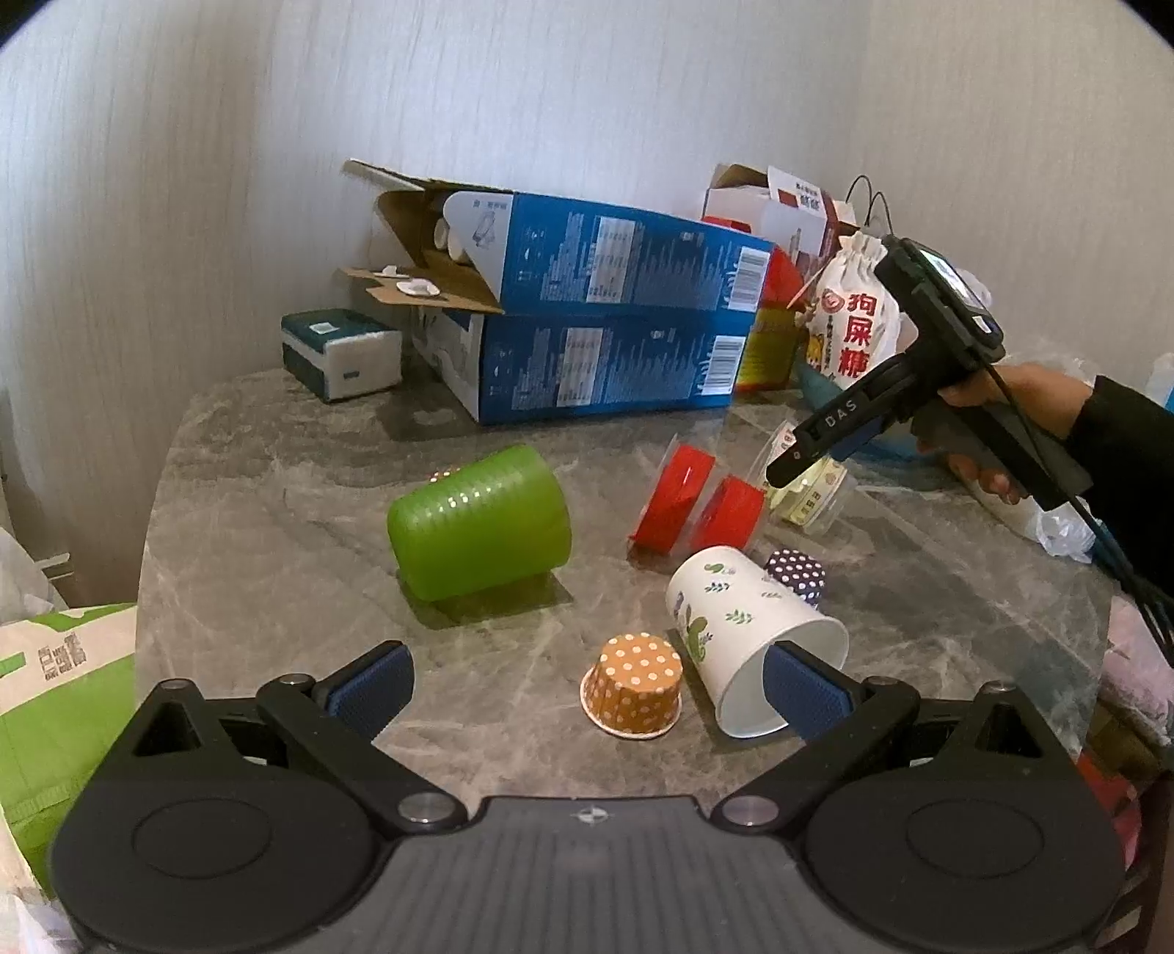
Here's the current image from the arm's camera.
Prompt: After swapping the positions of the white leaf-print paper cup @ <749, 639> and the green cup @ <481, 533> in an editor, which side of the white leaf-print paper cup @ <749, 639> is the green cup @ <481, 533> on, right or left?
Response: right

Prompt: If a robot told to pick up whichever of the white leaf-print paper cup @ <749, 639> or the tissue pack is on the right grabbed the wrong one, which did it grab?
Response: the tissue pack

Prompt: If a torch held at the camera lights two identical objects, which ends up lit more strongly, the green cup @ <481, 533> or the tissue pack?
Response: the green cup

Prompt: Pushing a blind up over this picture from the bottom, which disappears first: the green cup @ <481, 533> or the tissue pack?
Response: the green cup

